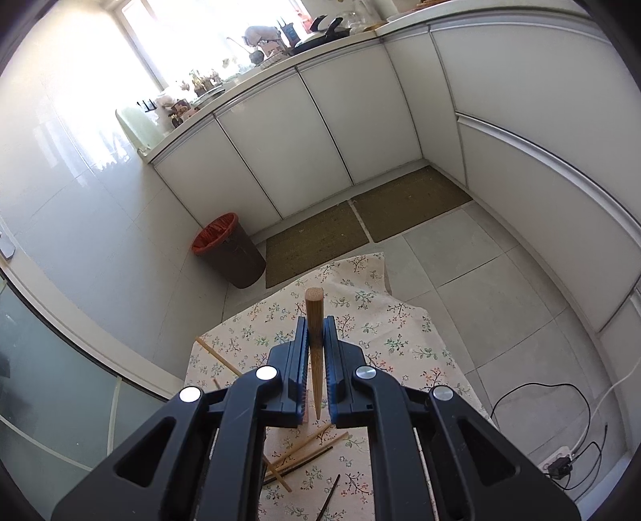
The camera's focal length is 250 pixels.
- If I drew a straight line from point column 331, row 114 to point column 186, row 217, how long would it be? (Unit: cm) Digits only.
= 84.4
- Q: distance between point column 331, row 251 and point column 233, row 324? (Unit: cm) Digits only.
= 56.7
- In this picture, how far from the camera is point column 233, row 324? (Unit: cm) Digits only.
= 61.3
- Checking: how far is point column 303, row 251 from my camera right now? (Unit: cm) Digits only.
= 114.6
